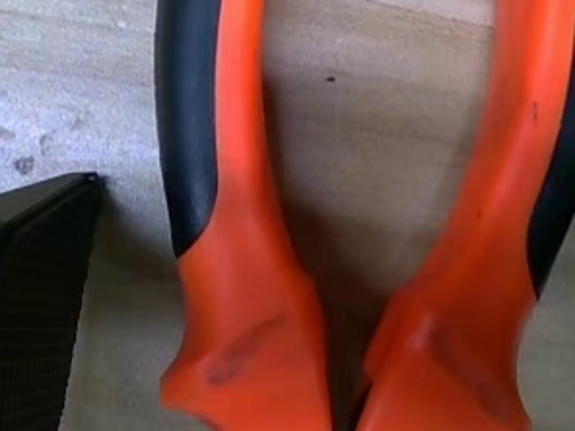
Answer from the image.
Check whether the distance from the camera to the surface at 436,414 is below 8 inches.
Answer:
yes
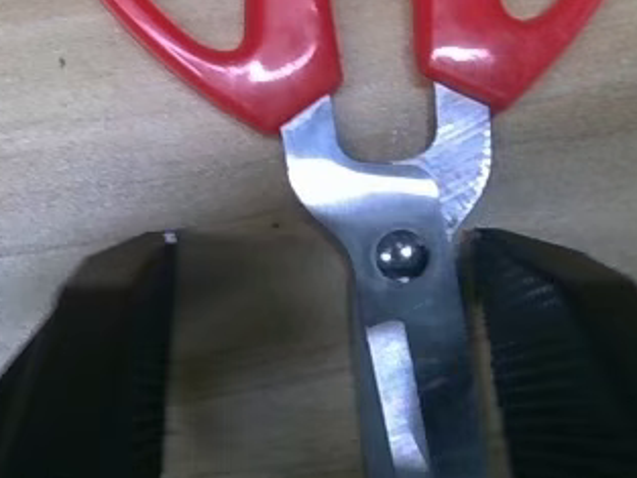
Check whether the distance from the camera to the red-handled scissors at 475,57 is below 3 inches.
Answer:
no
